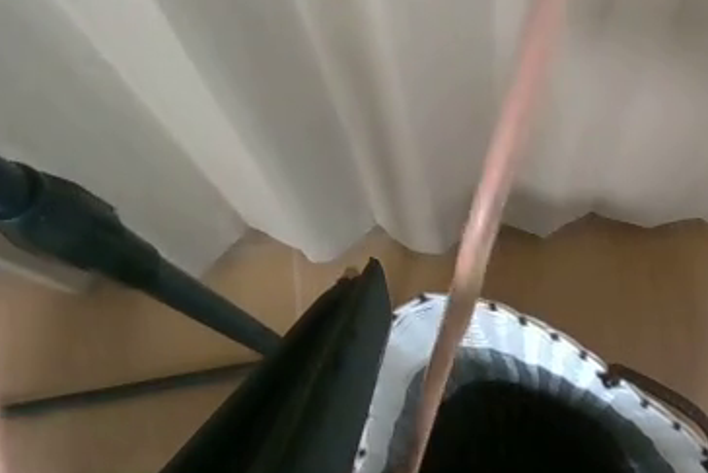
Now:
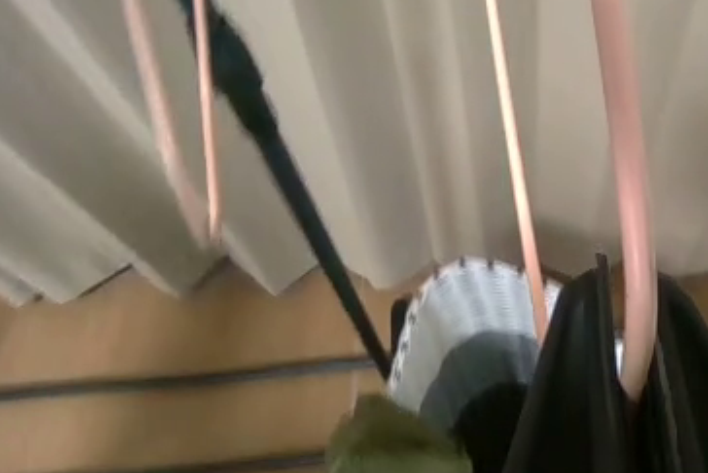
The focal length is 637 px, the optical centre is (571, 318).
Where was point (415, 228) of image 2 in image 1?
[355, 199]
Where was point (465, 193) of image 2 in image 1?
[414, 163]
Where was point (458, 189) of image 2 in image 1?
[405, 160]
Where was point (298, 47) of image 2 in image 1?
[185, 36]
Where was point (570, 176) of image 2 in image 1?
[539, 139]
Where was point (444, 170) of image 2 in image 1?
[388, 142]
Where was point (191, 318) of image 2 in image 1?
[95, 316]
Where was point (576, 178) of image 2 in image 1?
[546, 142]
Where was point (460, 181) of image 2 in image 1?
[407, 152]
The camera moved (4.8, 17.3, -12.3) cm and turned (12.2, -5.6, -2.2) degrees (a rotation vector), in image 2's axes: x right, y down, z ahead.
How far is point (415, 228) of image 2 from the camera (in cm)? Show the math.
In image 1: (355, 199)
Lens distortion: small
Corrected for the turn = (355, 199) rotated by (-12.2, 5.6, 2.2) degrees = (428, 331)
Parallax in y = 331 − 228 = 103 px
Pixels from centre = 331 − 318 = 13 px
Depth = (focal length × move down − pixels from centre × move ahead) ÷ parallax = (637 × 17.3 − 13 × (-12.3)) ÷ 103 = (11020.1 − (-159.9)) ÷ 103 = 11180 ÷ 103 = 108.5 cm
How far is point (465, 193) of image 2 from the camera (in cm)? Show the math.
In image 1: (414, 163)
Lens distortion: small
Corrected for the turn = (414, 163) rotated by (-12.2, 5.6, 2.2) degrees = (486, 299)
Parallax in y = 299 − 193 = 106 px
Pixels from centre = 299 − 318 = -19 px
Depth = (focal length × move down − pixels from centre × move ahead) ÷ parallax = (637 × 17.3 − (-19) × (-12.3)) ÷ 106 = (11020.1 − 233.7) ÷ 106 = 10786.4 ÷ 106 = 101.8 cm
